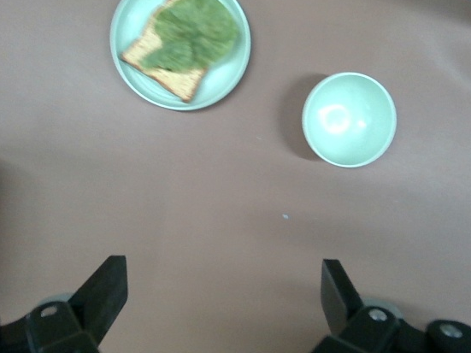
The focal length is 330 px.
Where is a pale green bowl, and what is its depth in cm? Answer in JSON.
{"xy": [350, 113], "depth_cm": 50.8}
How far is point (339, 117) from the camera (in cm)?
51.0
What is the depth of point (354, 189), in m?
0.535
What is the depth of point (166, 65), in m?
0.468
